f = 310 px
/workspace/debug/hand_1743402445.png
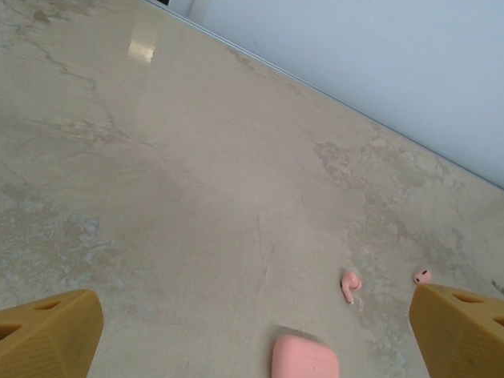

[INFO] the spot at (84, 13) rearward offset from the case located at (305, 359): 4.8 inches.
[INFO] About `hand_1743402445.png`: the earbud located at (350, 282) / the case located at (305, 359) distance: 4.5 inches.
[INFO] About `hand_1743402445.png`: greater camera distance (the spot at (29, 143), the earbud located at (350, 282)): The earbud located at (350, 282).
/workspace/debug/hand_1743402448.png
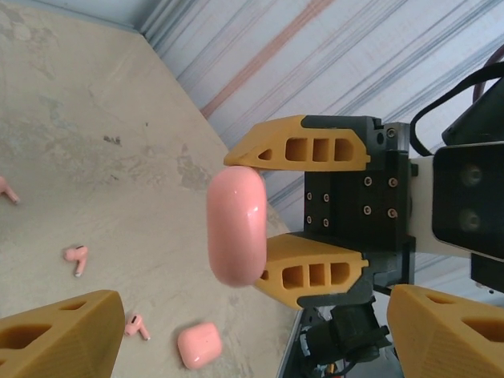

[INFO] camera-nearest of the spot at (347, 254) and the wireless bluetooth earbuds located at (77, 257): The spot at (347, 254).
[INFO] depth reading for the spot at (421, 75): 25.9 inches.
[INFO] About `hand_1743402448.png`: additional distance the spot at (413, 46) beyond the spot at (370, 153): 19.5 inches.
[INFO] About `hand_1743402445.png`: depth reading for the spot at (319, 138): 18.3 inches.
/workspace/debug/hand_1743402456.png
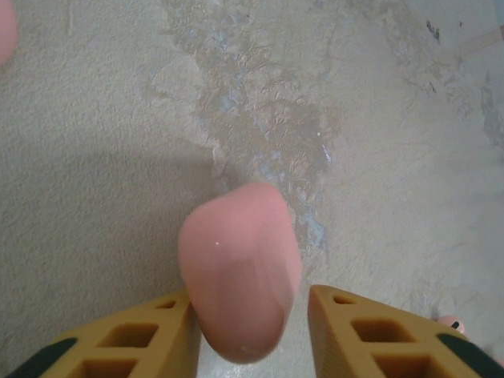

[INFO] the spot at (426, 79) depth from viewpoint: 10.9 inches.
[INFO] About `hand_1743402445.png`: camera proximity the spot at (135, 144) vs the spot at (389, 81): The spot at (135, 144).
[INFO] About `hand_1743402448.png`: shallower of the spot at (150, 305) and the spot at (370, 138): The spot at (370, 138).
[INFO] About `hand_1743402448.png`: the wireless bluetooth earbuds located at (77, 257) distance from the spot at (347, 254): 11.6 inches.
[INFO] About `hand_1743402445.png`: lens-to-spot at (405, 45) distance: 22.2 inches.
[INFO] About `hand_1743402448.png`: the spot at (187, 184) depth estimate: 22.1 inches.
